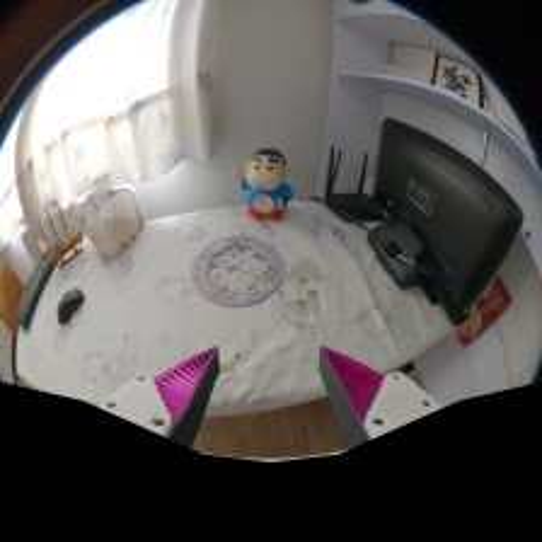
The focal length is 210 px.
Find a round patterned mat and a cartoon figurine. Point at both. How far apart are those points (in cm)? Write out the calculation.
Round patterned mat: at (240, 267), depth ≈ 51.2 cm
Cartoon figurine: at (262, 182), depth ≈ 52.5 cm
Offset across the image ≈ 22.9 cm
Depth offset = 52.5 - 51.2 = 1.3 cm
Total distance = √(offset across the image² + depth offset²) = √(22.9² + 1.3²) = 22.9 cm
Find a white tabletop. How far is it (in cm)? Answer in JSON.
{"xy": [146, 303], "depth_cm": 42.0}
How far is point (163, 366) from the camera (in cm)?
33.2
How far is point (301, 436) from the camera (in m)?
0.832
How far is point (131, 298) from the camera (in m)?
0.422
